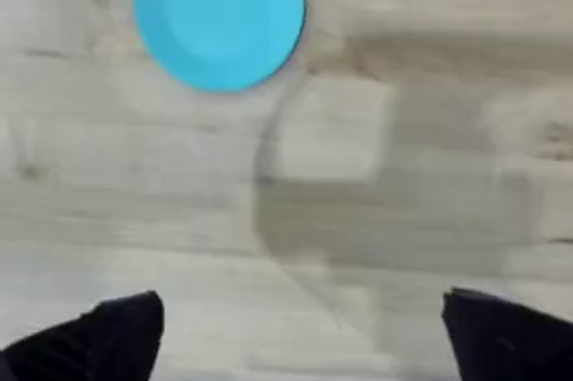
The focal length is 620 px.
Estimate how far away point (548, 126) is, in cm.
43.3
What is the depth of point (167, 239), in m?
0.457
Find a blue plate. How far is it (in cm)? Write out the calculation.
Pixel: (219, 20)
Endpoints: (140, 32), (299, 32)
Apparent size = 299 - 140 = 159 px
Actual size ≈ 10.9 cm
Distance = focal length × actual size / apparent size = 620 × 10.9 / 159 = 42.5 cm
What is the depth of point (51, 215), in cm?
45.4
